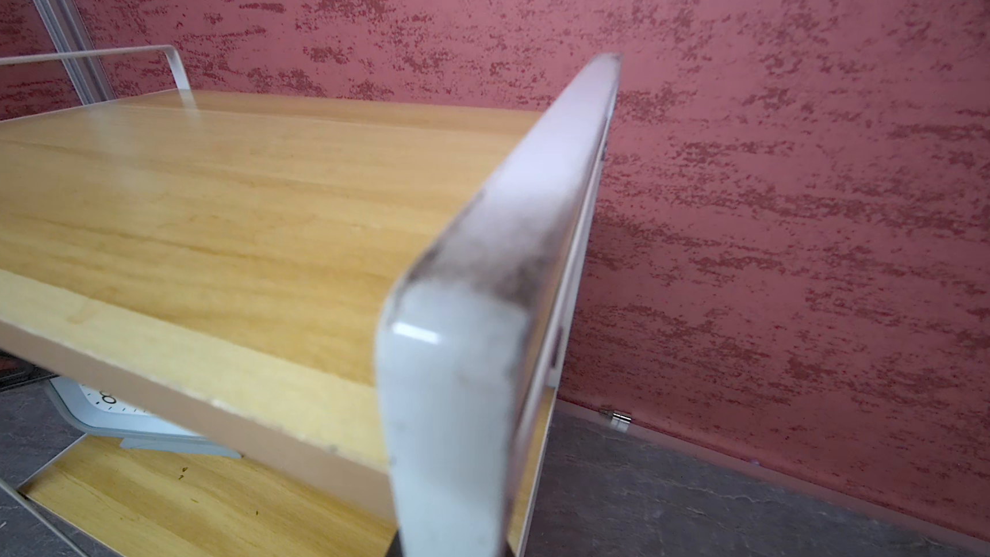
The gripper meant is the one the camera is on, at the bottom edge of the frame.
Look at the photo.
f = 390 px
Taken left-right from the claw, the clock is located 20.1 cm left.
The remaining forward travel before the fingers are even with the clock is 13.5 cm.
